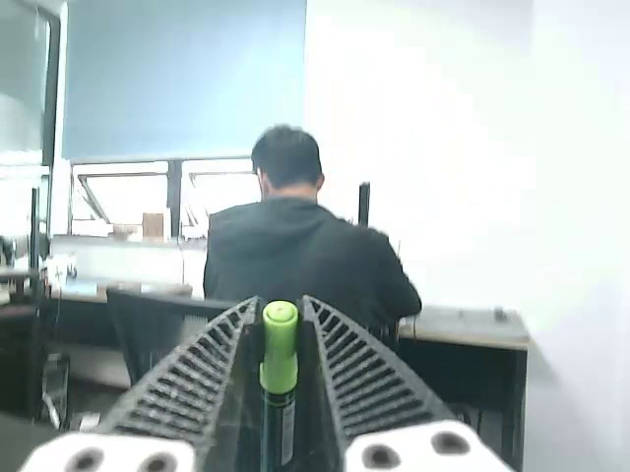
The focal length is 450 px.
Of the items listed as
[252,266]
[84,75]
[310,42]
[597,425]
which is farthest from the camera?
[84,75]

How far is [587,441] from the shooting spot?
147.7 cm

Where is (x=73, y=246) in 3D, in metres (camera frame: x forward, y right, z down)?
(2.599, -1.368, 0.085)

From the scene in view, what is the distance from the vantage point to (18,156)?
101.95 inches

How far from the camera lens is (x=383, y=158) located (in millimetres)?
1845

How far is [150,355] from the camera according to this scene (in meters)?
0.79

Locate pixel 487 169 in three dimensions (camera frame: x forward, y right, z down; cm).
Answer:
(167.4, 67.2, -23.3)

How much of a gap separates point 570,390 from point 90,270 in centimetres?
239.2

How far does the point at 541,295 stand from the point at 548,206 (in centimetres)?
31.4

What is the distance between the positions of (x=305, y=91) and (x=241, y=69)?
16.05 inches

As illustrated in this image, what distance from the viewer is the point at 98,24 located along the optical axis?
8.496ft

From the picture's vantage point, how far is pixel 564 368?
4.985ft

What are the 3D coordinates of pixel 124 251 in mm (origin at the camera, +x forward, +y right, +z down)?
(2449, -1010, 108)

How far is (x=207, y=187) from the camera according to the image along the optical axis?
91.19 inches

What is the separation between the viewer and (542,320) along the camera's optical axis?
156.1cm

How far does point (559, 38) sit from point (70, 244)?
2.60m

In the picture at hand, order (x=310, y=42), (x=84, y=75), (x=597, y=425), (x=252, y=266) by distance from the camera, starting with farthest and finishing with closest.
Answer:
(x=84, y=75), (x=310, y=42), (x=597, y=425), (x=252, y=266)

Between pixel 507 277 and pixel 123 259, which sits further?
pixel 123 259

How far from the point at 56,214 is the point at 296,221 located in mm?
2290

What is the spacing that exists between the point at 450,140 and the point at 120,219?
181.3 centimetres

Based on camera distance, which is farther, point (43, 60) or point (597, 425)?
point (43, 60)

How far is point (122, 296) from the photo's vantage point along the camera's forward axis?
0.80 m

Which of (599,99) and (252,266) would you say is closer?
(252,266)
